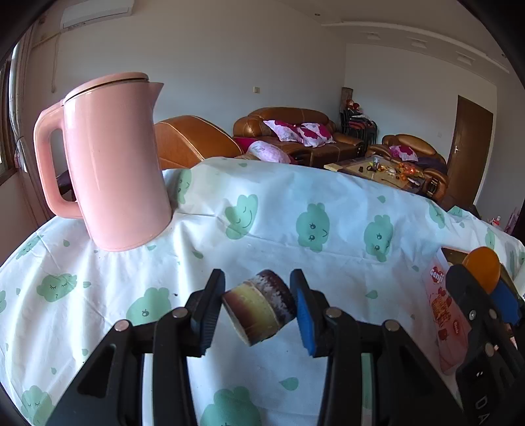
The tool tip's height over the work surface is 5.4 cm.
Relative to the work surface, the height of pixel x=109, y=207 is 5.7 cm.
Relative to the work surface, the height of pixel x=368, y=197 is 5.2 cm.
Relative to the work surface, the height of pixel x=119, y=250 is 0.0 cm.
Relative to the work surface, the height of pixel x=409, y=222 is 3.9 cm.
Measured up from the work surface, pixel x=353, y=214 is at 3.2 cm.
